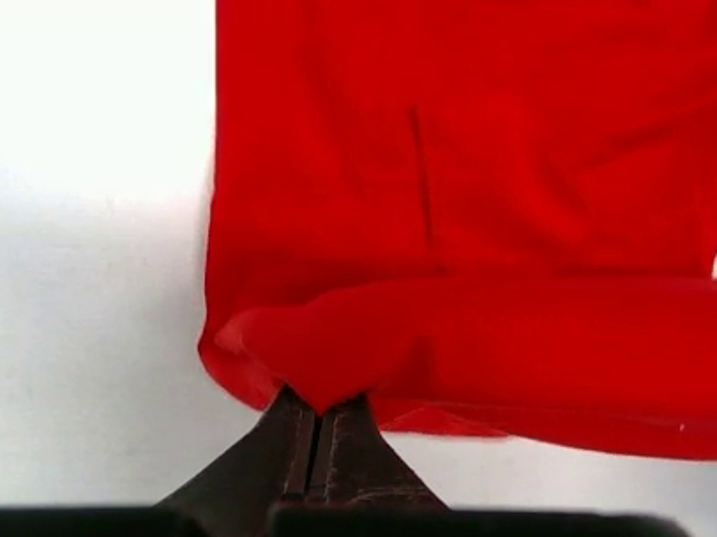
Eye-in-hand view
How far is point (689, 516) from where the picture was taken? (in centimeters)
approx. 36cm
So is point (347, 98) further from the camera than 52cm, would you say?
no
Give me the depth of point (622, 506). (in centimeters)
approx. 35cm
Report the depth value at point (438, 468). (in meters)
approx. 0.33m
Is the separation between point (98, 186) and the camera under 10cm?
no
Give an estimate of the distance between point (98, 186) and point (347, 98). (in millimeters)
approx. 106mm
